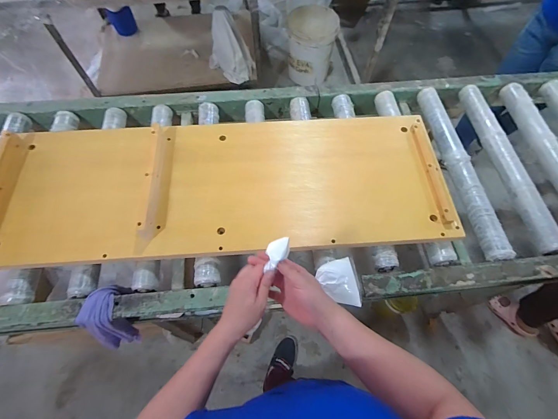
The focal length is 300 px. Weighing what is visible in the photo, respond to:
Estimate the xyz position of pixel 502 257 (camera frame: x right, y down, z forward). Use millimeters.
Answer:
(563, 119, 754)

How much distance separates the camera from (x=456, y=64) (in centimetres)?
219.9

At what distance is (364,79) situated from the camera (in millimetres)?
1800

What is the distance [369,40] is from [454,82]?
1.472 metres

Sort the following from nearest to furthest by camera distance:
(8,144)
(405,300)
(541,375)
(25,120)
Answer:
(8,144) → (25,120) → (405,300) → (541,375)

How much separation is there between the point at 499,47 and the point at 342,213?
237.1 cm

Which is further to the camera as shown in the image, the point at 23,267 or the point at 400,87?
the point at 400,87

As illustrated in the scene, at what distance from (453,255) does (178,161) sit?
2.475 feet

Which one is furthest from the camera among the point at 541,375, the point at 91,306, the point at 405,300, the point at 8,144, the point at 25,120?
the point at 541,375

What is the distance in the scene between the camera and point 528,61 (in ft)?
4.205

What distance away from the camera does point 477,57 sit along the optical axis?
2228mm

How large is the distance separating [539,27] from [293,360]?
66.56 inches

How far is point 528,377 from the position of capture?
1269mm

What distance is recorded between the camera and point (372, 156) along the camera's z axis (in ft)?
2.827

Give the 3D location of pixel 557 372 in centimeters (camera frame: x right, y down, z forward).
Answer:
(120.6, 70.5, 129.9)

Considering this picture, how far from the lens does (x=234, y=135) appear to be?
2.979 ft

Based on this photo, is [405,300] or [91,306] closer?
[91,306]

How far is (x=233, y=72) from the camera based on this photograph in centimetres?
179.4

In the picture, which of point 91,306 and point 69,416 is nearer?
point 91,306

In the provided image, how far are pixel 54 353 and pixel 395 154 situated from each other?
1526mm

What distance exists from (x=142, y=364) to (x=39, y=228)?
791 mm

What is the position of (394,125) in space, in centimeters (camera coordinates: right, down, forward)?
(34.5, -24.9, 89.3)

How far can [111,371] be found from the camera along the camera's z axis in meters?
1.231
